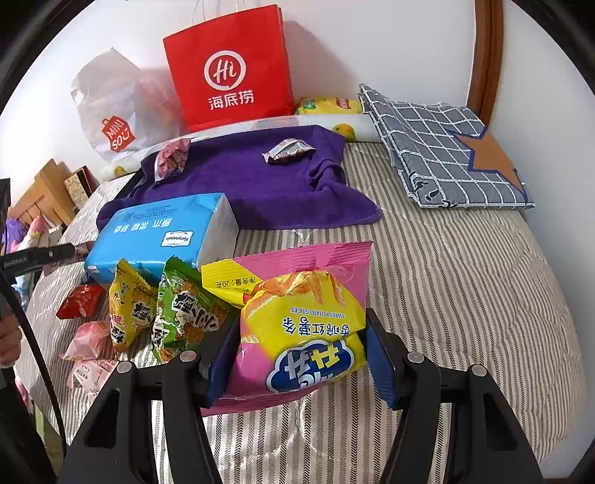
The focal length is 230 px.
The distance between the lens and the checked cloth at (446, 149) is 29 cm.
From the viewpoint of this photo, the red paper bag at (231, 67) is 30 cm away.
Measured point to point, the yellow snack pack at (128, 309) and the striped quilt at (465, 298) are 29 cm apart.
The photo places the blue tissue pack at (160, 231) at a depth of 17 cm.
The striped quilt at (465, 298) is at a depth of 17 cm.
